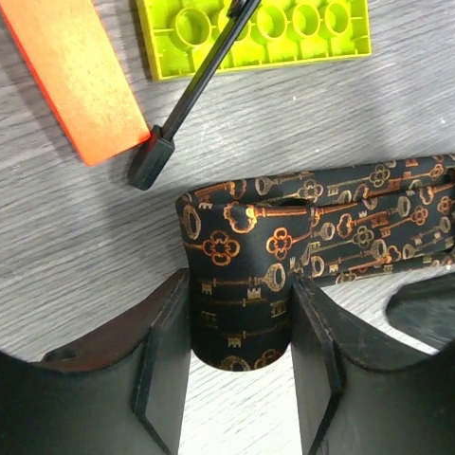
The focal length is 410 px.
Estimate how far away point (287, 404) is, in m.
0.205
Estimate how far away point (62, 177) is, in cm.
14.0
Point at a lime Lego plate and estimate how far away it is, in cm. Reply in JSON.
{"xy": [298, 32], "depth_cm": 16.1}
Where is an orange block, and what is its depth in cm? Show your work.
Pixel: (55, 26)
Edge pixels: (40, 85), (113, 50)
Size in pixels = sqrt((113 - 40)^2 + (85 - 50)^2) = 81 px
Real size: about 2.4 cm
Depth = focal length * real size / size in pixels = 410 * 2.4 / 81 = 12.1 cm
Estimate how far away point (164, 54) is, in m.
0.144
